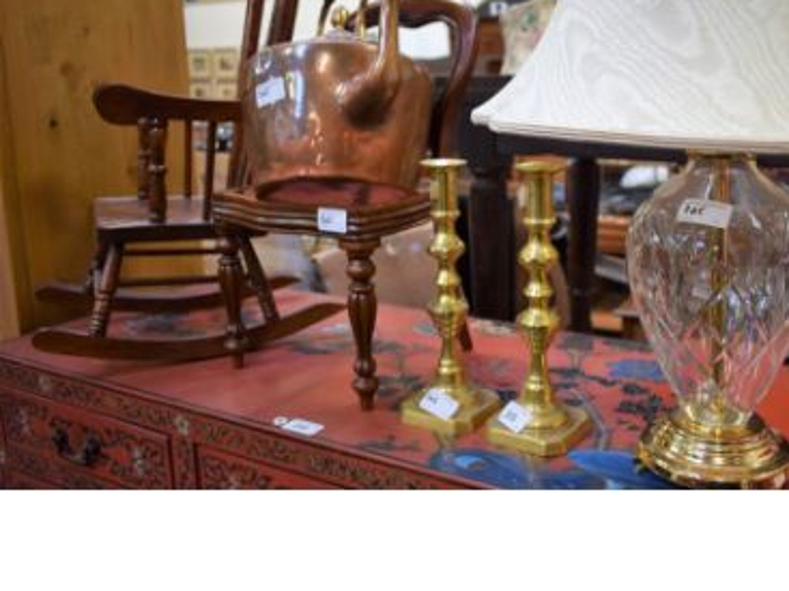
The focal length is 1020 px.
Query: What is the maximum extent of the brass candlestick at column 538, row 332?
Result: Looks like 24.3 centimetres.
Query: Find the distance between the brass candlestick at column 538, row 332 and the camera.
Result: Depth: 84.4 centimetres.
